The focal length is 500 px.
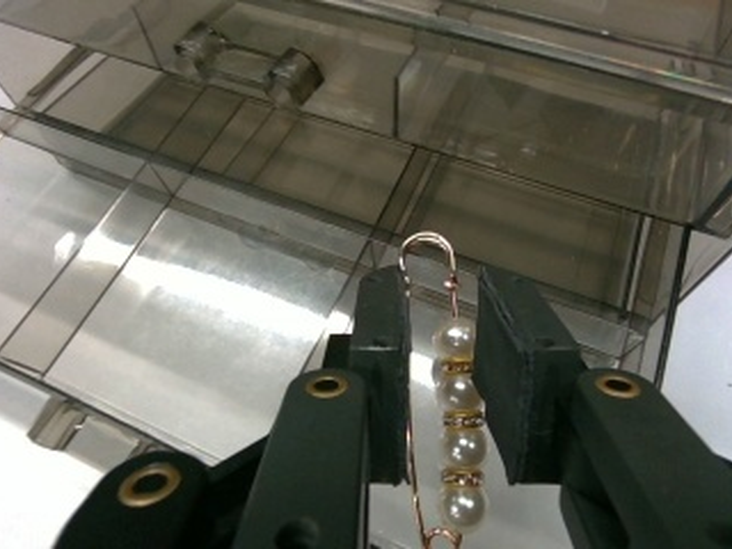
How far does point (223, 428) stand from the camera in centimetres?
16.0

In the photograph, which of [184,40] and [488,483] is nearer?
[184,40]

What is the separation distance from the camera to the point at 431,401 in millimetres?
161

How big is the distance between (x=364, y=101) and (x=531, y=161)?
0.137ft

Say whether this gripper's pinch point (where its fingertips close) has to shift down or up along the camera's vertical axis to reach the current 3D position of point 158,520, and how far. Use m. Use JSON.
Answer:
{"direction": "down", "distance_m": 0.018}

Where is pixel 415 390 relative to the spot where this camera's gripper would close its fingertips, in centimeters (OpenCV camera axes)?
(0.0, 3.2, 5.2)

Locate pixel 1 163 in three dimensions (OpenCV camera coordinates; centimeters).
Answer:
(-15.9, -4.9, 22.7)

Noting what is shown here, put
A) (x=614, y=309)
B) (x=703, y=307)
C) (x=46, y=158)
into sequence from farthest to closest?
(x=46, y=158) → (x=703, y=307) → (x=614, y=309)

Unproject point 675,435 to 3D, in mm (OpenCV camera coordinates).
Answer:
(36, 19, 55)

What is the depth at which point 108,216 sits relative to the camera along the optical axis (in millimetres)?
208

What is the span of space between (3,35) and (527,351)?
18.7cm

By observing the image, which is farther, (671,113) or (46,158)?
(46,158)

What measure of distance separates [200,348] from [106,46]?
97mm

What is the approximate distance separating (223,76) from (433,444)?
0.118 m

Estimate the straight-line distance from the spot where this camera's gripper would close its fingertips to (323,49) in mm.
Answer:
62

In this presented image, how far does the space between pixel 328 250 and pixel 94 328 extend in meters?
0.087

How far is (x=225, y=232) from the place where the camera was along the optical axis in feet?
0.657

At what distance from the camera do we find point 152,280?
19.1cm

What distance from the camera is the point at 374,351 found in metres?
0.074

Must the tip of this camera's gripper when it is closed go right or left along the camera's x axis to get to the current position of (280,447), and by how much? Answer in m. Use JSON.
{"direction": "left", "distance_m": 0.026}

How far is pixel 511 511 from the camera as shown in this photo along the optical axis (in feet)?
0.466

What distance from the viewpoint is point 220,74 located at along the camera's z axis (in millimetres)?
120

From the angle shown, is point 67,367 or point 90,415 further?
point 67,367

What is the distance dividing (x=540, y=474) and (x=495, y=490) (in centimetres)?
8.1

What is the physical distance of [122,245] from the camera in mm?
200

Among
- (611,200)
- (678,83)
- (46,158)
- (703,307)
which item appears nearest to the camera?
(678,83)

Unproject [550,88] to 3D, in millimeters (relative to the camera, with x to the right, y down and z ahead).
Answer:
(36, -37, 95)
